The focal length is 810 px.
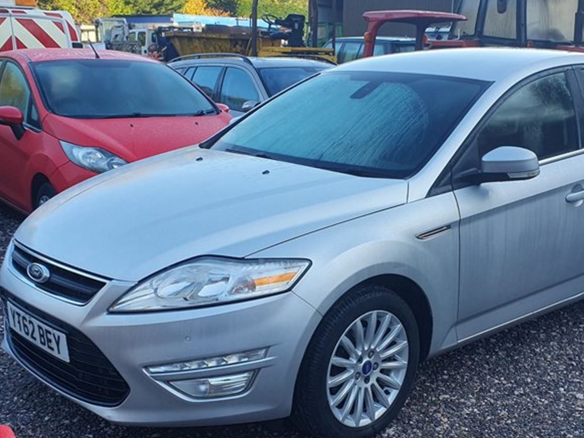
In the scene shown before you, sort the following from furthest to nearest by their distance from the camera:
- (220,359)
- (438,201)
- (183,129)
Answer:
(183,129) > (438,201) > (220,359)

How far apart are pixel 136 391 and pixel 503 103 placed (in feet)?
6.99

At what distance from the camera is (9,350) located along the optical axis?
352cm

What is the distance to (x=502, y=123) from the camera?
3.80 meters

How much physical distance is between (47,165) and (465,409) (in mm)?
3461

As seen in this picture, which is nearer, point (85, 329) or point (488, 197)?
point (85, 329)

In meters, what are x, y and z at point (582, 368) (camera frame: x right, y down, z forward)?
(1.48, 0.76, 4.05)

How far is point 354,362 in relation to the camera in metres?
3.19

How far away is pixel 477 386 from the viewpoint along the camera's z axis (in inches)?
150

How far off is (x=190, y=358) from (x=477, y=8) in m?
12.1

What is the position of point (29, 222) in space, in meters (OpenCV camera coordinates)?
(-1.17, 0.02, 3.66)

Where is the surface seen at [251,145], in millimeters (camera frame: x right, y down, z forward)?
(-204, -372, 4190)

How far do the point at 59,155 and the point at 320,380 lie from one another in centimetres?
328

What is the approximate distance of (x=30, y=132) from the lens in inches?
237

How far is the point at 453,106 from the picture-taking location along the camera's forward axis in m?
3.79

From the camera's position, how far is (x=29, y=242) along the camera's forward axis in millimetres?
3453

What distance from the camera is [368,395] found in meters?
3.27

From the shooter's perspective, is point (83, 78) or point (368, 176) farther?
point (83, 78)

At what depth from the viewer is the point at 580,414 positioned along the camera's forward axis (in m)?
3.55

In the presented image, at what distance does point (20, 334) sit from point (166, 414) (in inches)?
32.0

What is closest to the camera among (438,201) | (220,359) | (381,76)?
(220,359)

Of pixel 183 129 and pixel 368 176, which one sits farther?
pixel 183 129

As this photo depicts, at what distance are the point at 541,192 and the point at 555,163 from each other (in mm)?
231
